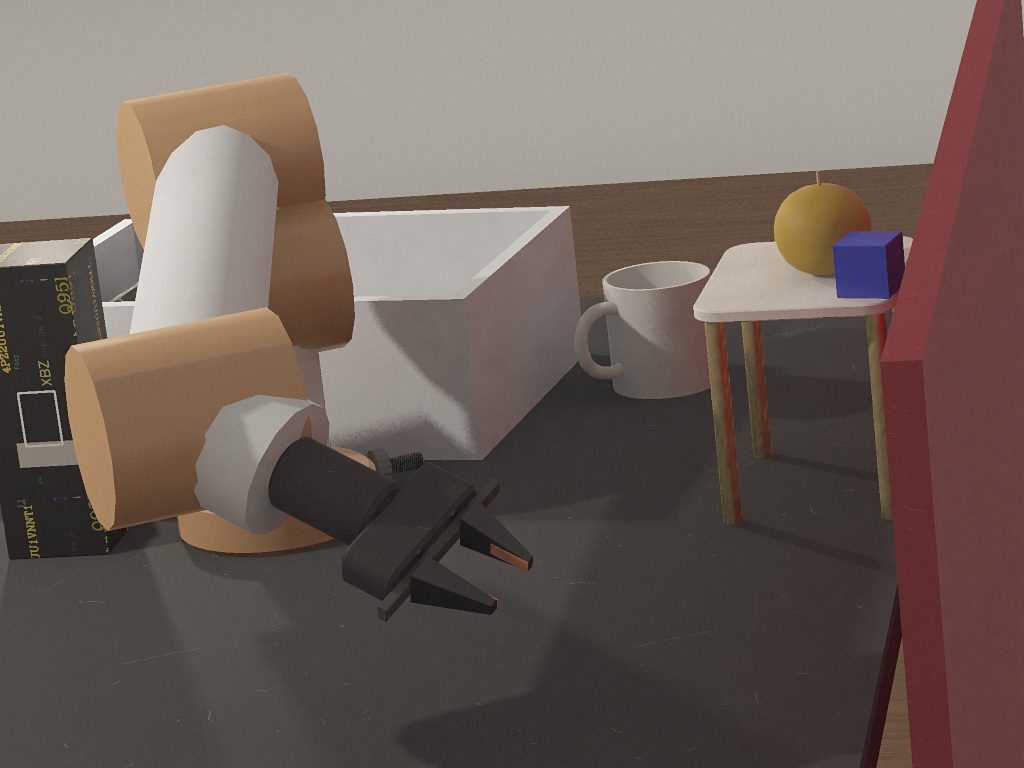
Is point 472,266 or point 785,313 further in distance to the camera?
point 472,266

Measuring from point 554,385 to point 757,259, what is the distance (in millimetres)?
332

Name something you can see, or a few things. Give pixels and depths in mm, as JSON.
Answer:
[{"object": "block", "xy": [869, 264], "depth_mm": 2156}, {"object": "mug", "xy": [650, 331], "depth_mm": 2503}]

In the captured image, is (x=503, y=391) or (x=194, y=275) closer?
(x=194, y=275)

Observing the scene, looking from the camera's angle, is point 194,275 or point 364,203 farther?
point 364,203

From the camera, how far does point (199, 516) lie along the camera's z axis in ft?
7.468

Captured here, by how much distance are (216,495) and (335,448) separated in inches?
19.09

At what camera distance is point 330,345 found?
228.5 cm

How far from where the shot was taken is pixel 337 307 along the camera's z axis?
7.397 ft

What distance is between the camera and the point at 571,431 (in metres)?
2.463

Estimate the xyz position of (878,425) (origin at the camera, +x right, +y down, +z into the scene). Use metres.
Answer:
(0.237, 0.027, 2.185)

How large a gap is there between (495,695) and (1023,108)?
0.876 meters

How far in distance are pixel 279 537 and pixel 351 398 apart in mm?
204

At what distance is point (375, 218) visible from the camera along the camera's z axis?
8.735 feet

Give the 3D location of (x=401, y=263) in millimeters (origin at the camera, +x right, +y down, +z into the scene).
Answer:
(-87, -95, 2667)

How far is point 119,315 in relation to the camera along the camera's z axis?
2.475m

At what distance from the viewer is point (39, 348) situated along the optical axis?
2.268m

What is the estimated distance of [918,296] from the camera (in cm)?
171.2
